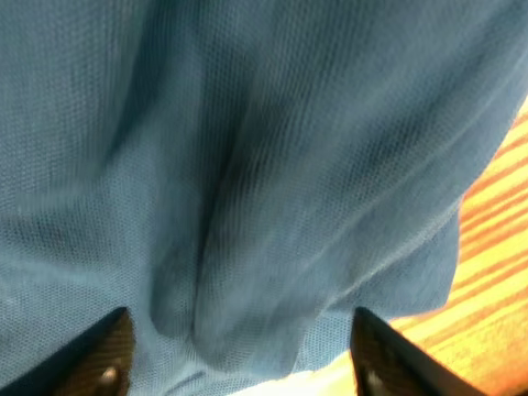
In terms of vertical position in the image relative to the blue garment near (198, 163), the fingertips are further down.
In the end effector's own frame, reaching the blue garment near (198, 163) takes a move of 1.1 cm to the left, 3.9 cm up and 1.7 cm forward.
